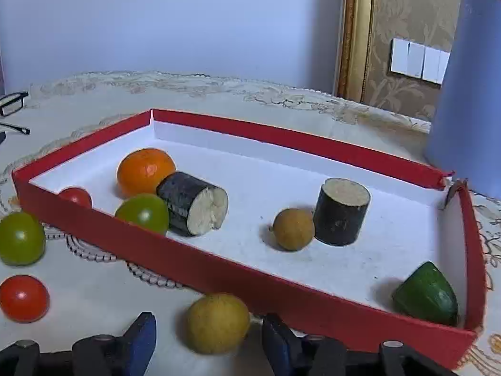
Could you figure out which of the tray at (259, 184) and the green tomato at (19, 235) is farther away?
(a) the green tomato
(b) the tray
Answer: b
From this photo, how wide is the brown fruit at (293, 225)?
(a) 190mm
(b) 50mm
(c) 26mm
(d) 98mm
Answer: c
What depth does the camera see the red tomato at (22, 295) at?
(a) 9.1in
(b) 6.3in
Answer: b
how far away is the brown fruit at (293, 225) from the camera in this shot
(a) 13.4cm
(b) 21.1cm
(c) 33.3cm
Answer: b
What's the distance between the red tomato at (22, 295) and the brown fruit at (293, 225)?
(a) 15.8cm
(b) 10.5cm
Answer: a
